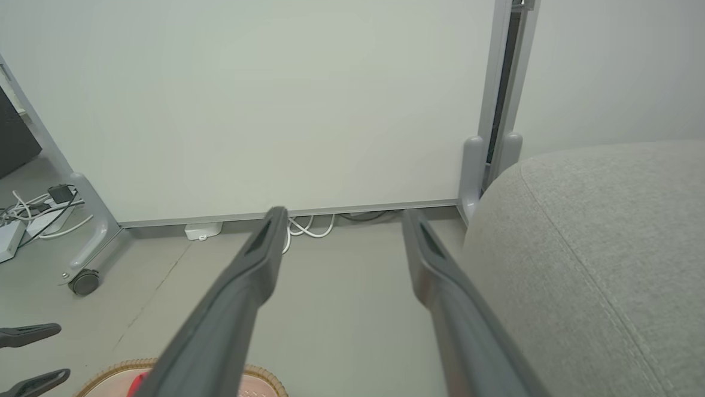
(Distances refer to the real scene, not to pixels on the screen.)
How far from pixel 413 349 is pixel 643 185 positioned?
405 mm

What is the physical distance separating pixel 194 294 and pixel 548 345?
0.679 m

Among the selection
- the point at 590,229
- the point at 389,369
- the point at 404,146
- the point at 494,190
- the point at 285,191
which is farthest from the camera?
the point at 285,191

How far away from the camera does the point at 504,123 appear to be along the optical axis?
0.604 meters

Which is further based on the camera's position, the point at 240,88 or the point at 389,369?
the point at 240,88

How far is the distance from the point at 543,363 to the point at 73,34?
85.4cm

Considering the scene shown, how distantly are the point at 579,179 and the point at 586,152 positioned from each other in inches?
2.78

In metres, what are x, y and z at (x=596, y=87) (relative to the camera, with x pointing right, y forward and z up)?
(0.469, 0.553, 0.213)

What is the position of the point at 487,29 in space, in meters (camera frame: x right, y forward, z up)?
(0.234, 0.507, 0.294)

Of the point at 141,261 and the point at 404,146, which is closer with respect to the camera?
the point at 404,146

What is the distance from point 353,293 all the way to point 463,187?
0.350m

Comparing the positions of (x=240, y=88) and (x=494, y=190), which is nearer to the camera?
(x=494, y=190)

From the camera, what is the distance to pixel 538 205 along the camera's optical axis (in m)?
0.285

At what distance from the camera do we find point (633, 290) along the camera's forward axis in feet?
0.607

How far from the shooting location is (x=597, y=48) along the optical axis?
20.22 inches

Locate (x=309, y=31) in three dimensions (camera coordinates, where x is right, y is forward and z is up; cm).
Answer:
(-7.7, 51.5, 29.5)

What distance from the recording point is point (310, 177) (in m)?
0.689

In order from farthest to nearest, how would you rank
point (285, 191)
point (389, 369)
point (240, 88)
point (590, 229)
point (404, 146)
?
point (285, 191) → point (404, 146) → point (240, 88) → point (389, 369) → point (590, 229)

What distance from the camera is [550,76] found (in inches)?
21.55

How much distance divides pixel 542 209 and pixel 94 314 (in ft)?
2.900

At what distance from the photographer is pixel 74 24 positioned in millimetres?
507

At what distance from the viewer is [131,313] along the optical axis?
625mm

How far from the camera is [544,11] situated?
19.17 inches
